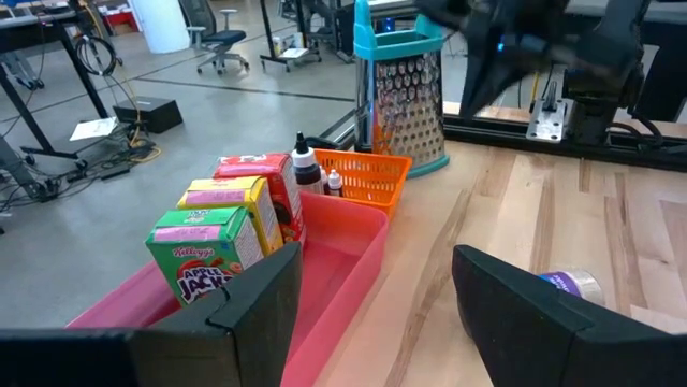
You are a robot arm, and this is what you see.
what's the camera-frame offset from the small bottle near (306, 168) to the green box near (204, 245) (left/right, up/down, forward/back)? 61 millimeters left; 72 millimeters down; 154 millimeters back
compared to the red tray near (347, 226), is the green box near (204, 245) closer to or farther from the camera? closer
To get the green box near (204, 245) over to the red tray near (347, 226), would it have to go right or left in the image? right
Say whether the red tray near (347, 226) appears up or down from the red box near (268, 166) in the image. down
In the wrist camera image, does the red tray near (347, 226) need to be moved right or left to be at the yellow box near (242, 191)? left
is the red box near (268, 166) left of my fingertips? yes
